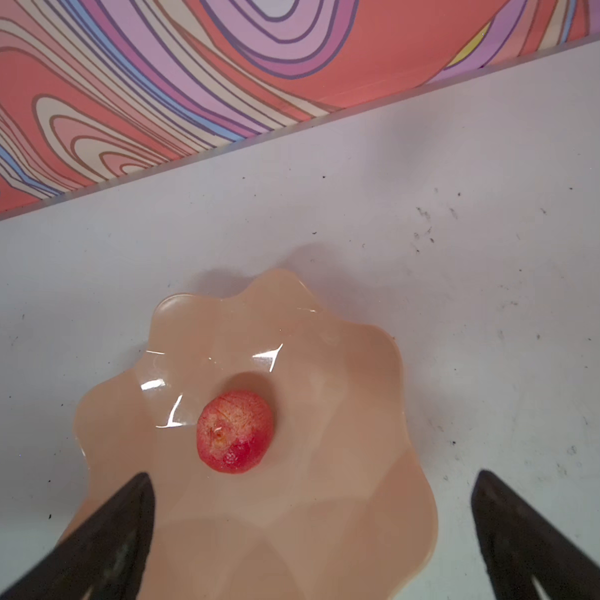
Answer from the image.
Query: What's the distance from my viewpoint to the red apple?
A) 15.5 centimeters B) 23.5 centimeters
Result: B
Query: how far is the peach-pink fruit bowl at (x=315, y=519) in front of gripper along the direction its pointing
A) 15.9 centimeters B) 4.3 centimeters C) 2.2 centimeters D) 8.3 centimeters
Result: D
Query: The red apple sits on which side of the fingers, left or right?
A) right B) left
Result: B
Query: how far is the peach-pink fruit bowl off the gripper centerline, left or right? Give it in centimetres.
Result: 0.7 centimeters to the right
